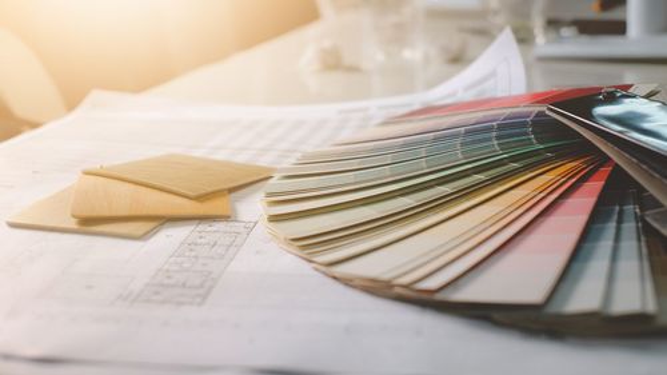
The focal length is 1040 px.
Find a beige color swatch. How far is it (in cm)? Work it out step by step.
Location: (184, 174)
Edges: (84, 171), (270, 175)
Size in pixels = √((270 − 84)² + (175 − 171)²) = 186 px
True size ≈ 11.5 cm
Distance from the camera = focal length × true size ÷ size in pixels = 1040 × 11.5 ÷ 186 = 64.3 cm
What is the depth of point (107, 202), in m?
0.595
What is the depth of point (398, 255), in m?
0.512
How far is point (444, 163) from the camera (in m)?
0.584
